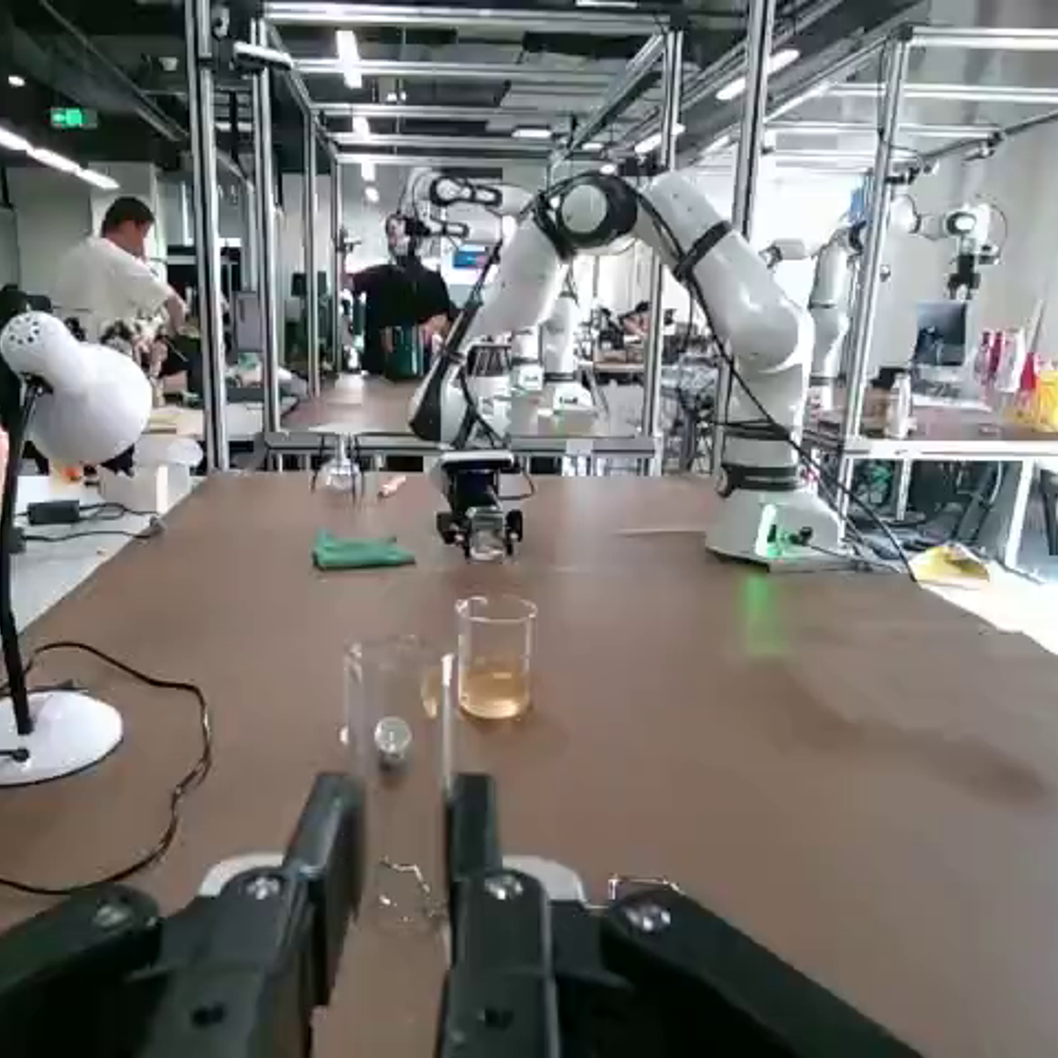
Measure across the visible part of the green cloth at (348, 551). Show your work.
True size ~ 14.2 cm
Endpoints: (314, 551), (408, 551)
Size in the image = 408 - 314 = 94 px
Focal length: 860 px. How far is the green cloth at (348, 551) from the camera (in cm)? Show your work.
Depth = focal length * true size / size in the image = 860 * 14.2 / 94 = 129.9 cm
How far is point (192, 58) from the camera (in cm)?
178.7
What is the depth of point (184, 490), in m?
1.738
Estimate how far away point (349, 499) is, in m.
1.697
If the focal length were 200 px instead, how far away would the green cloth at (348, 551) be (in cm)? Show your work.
Depth = focal length * true size / size in the image = 200 * 14.2 / 94 = 30.2 cm
